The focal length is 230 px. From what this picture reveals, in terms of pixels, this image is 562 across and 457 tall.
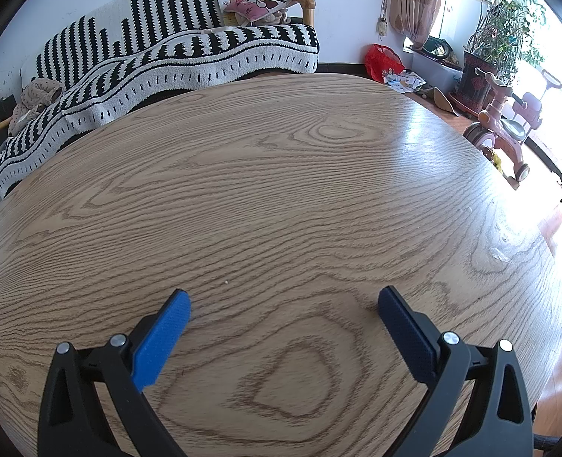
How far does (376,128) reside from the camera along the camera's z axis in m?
0.218

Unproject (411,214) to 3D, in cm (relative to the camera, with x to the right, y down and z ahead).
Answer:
(9.6, -1.0, 14.9)

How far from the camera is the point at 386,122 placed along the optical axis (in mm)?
228

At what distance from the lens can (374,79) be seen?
5.129 feet

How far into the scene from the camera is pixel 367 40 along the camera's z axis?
1.386 metres

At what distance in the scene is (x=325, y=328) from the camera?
10.7 cm

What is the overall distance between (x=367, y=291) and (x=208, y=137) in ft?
0.653

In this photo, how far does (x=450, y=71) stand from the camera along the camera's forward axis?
1266 millimetres

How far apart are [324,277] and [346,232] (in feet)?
0.114

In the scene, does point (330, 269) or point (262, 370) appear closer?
point (262, 370)

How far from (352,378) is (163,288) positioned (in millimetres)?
116

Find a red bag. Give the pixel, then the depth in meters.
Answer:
(382, 59), 1.399 meters

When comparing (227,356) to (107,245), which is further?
(107,245)

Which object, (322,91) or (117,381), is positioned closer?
(117,381)

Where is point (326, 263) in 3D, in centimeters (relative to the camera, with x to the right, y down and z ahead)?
(2.6, 2.0, 12.9)

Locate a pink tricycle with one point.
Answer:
(503, 125)

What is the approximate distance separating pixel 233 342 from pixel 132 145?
245 mm

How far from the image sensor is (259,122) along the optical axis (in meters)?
0.223

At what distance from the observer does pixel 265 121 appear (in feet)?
0.731
